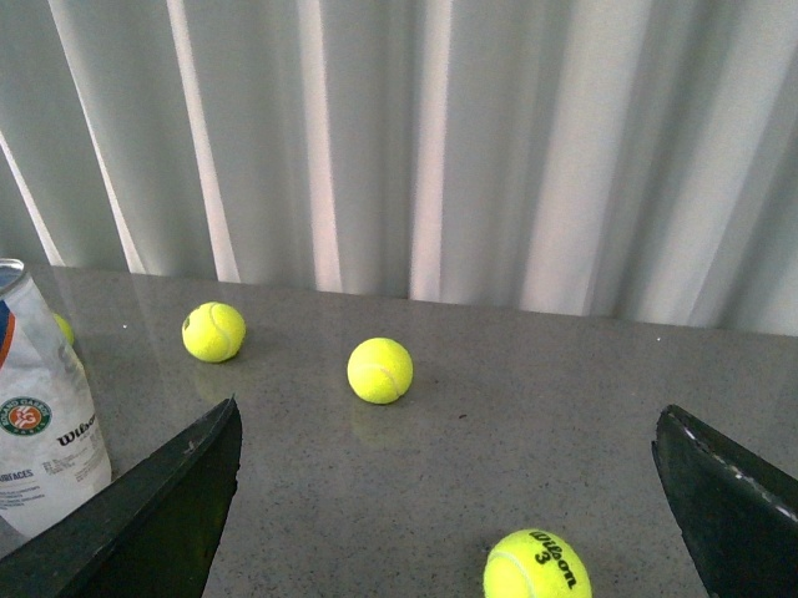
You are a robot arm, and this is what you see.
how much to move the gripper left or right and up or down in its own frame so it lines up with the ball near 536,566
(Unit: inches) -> 2.9 to the right, 8.4 down
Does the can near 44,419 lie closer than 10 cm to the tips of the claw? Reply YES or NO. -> NO
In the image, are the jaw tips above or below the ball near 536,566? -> above
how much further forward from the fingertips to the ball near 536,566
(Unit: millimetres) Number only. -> 102
